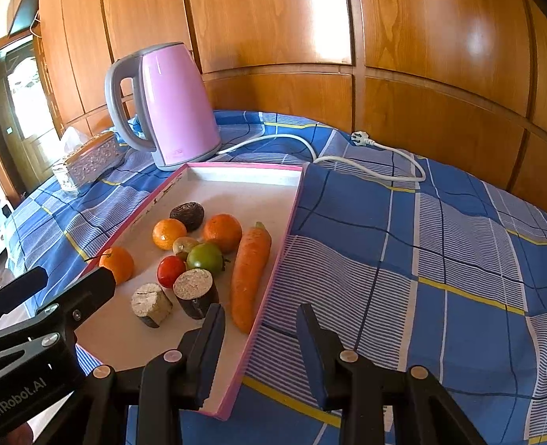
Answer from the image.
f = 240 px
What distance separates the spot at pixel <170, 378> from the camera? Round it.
6 centimetres

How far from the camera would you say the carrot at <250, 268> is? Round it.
20 centimetres

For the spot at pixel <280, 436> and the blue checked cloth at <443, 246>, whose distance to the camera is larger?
the blue checked cloth at <443, 246>

